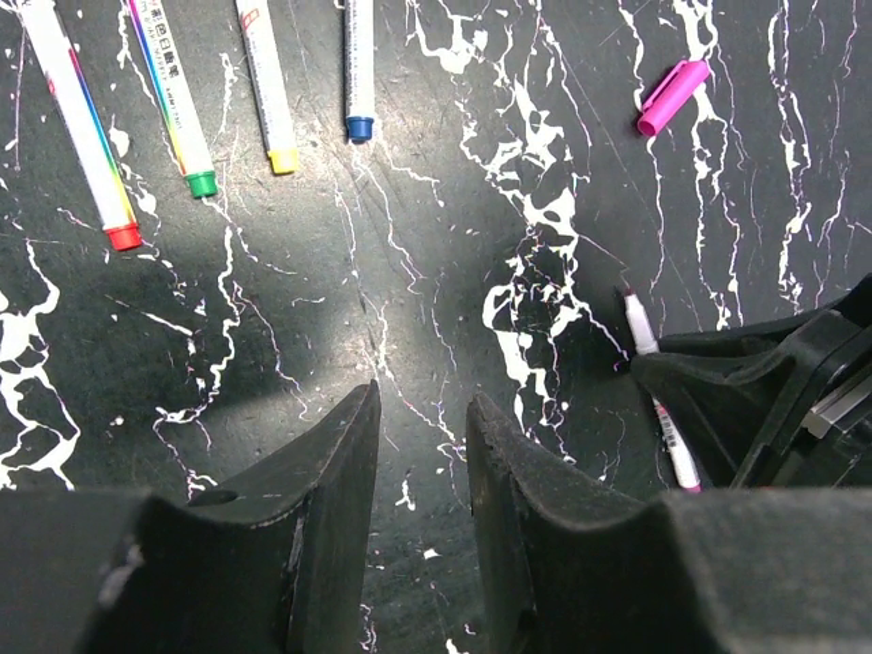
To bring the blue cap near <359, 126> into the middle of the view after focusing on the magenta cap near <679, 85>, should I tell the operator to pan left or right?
left
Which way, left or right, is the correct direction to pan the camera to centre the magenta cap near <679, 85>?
right
